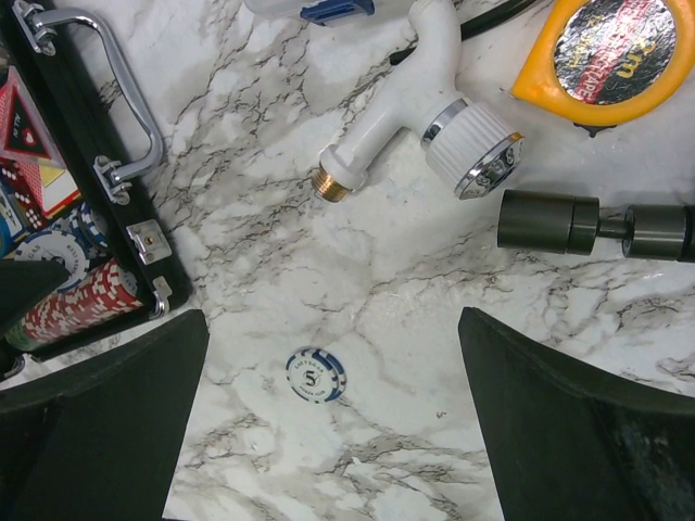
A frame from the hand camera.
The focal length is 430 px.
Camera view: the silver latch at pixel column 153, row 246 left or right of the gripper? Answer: Going by the photo, left.
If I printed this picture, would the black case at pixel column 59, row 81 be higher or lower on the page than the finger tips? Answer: The black case at pixel column 59, row 81 is higher in the picture.
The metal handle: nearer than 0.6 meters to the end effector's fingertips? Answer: yes
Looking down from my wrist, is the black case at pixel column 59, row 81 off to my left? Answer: yes
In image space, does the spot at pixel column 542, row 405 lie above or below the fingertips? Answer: The spot at pixel column 542, row 405 appears below the fingertips in the image.
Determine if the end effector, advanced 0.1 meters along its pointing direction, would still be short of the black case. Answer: yes
